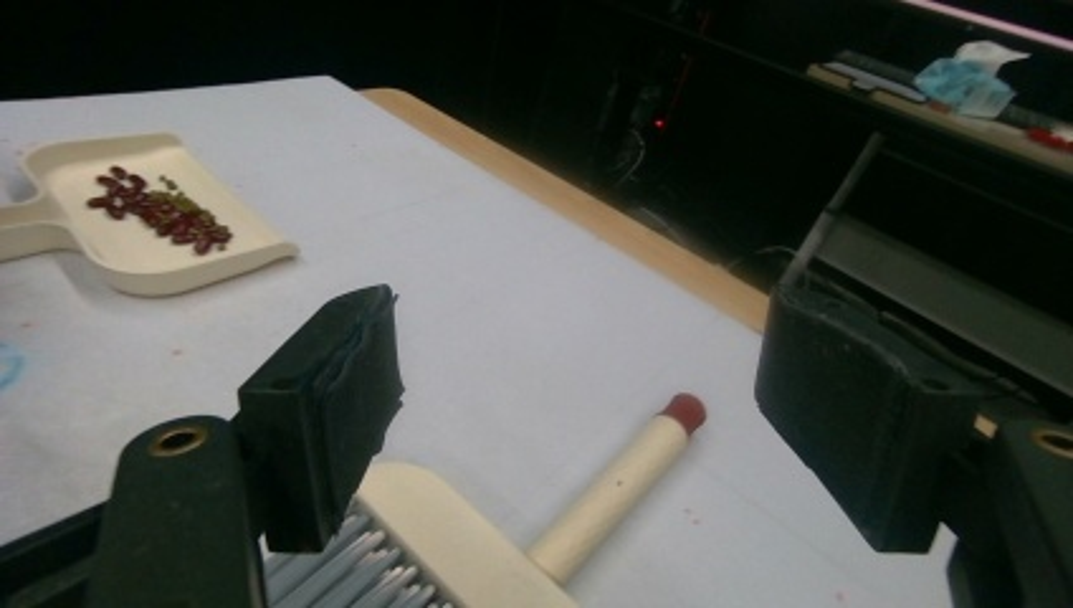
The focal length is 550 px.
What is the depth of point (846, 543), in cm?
28.1
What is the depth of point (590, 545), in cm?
23.2
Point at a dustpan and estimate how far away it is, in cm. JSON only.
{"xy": [148, 267], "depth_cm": 32.3}
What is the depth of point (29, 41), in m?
0.698
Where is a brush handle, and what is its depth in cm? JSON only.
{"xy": [585, 523], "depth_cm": 23.5}
